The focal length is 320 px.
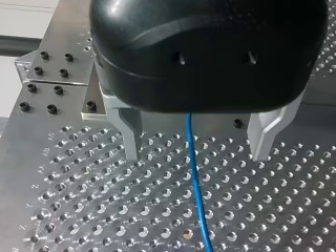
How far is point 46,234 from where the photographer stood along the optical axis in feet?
0.893

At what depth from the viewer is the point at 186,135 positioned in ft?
1.162

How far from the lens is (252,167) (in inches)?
13.20

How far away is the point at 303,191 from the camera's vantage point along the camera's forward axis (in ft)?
1.059

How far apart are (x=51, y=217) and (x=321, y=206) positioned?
0.256 meters

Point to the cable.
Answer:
[194, 178]

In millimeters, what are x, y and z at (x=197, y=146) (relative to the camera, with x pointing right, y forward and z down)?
(32, 346, 22)

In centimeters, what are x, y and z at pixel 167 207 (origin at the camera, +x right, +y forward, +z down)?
(0.0, 29.8, 7.7)

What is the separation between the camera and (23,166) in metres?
0.313

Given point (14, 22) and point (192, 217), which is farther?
point (14, 22)

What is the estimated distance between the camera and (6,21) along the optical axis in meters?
1.539

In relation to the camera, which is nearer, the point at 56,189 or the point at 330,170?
the point at 56,189

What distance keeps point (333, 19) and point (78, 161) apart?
1.592ft

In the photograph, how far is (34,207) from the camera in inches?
11.30

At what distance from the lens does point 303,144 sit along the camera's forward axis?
36.3 centimetres

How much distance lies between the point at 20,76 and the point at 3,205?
22.0 cm

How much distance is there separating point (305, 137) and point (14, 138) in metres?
0.319

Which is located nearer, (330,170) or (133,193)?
(133,193)
